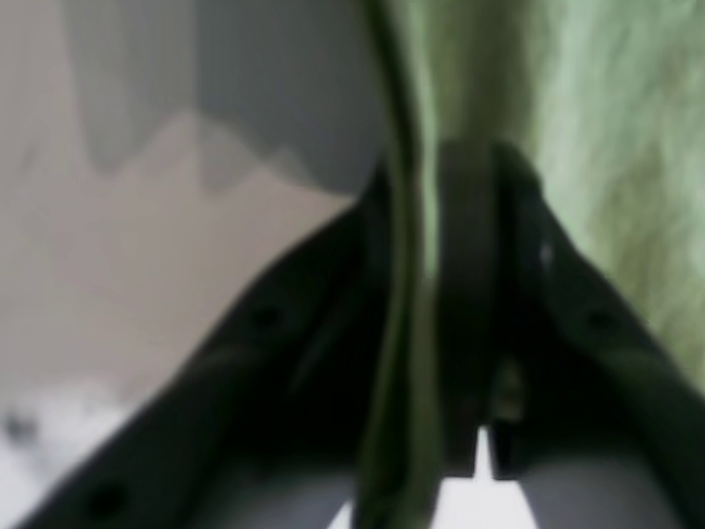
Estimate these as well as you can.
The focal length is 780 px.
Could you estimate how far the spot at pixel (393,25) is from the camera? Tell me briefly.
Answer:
Its depth is about 11.3 cm.
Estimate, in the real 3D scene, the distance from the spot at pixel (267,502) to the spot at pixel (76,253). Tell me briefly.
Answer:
4.6 cm or so.
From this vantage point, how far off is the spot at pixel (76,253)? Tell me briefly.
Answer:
I'd say 10.7 cm.
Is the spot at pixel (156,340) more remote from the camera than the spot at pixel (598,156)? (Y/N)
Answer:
N.
